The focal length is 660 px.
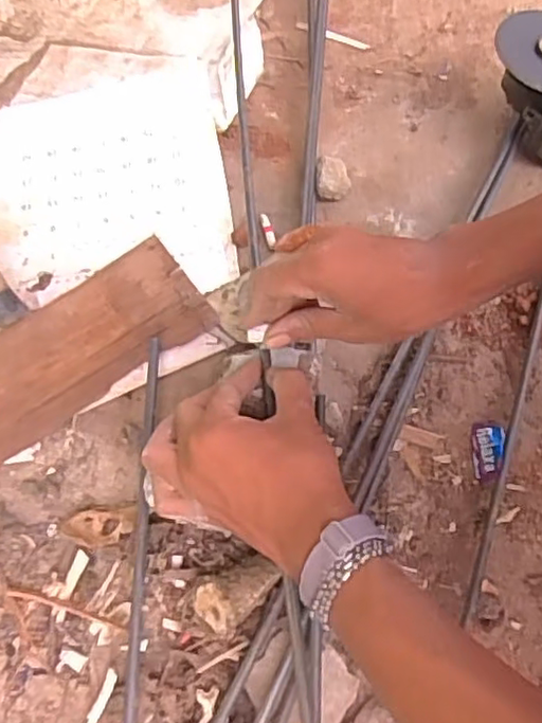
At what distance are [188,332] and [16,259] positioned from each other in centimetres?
17.7

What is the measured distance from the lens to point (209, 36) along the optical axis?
652 mm

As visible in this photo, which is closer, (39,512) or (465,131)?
(39,512)

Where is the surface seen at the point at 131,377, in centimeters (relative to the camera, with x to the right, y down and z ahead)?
(-10.9, 0.8, 54.9)

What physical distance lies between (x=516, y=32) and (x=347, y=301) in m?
0.32

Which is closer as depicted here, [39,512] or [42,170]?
[39,512]

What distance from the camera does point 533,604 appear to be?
46.5cm

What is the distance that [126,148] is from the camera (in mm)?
627

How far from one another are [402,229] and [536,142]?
148 millimetres

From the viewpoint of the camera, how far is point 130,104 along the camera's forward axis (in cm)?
63.1

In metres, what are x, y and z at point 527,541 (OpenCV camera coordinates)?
(0.189, 0.128, 0.481)

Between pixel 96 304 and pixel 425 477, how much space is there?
1.002 ft

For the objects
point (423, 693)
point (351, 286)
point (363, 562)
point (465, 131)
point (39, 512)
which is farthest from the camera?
point (465, 131)

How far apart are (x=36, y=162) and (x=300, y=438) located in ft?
1.36

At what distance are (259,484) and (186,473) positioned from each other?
0.172 feet

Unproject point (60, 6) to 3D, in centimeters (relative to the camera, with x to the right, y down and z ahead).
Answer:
(-23.3, -40.2, 72.3)

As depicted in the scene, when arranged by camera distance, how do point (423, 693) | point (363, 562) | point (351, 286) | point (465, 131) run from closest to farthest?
point (423, 693), point (363, 562), point (351, 286), point (465, 131)

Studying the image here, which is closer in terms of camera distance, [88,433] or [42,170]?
[88,433]

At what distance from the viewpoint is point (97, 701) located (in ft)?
1.54

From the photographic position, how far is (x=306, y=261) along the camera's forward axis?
387 millimetres

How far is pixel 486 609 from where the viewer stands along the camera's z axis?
0.46 metres

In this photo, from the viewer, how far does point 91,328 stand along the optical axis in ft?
1.85

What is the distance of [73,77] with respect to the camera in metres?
0.66
